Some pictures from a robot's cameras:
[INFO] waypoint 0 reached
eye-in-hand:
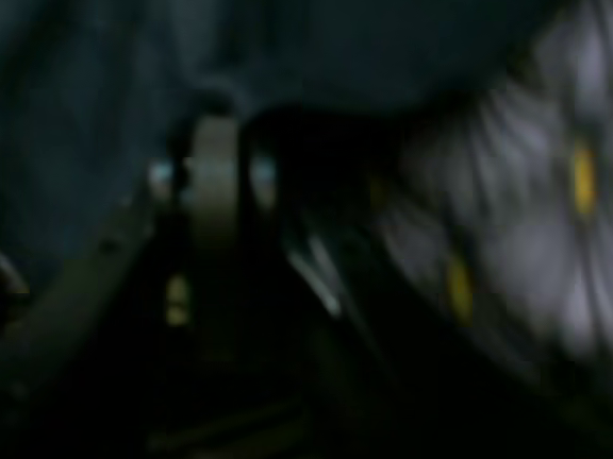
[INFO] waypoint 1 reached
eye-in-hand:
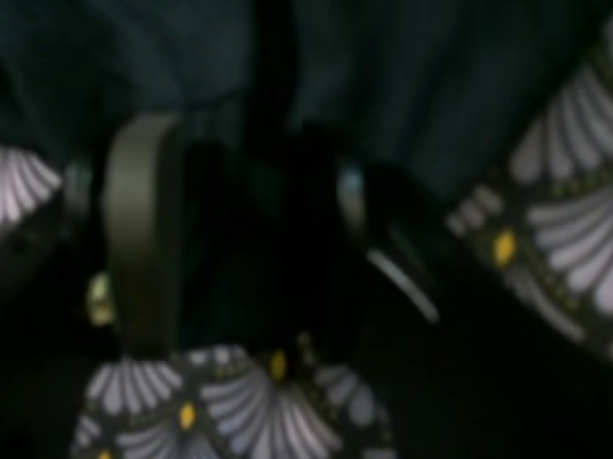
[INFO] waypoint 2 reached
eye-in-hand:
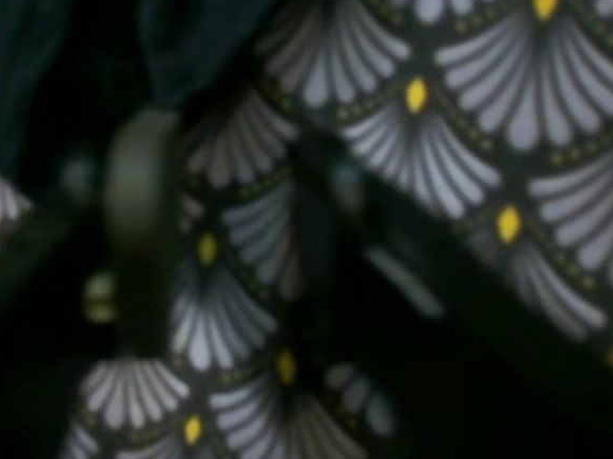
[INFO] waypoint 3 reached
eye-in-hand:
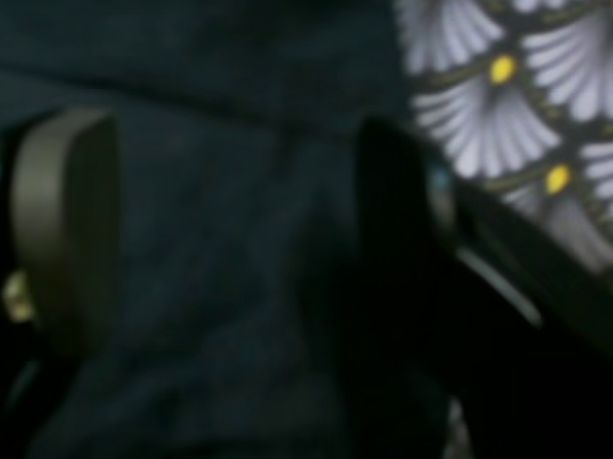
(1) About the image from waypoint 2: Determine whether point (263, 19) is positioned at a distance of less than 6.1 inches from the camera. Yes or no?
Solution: yes
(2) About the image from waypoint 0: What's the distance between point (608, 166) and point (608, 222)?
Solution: around 0.4 inches
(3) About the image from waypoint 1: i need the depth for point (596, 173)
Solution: around 4.5 inches
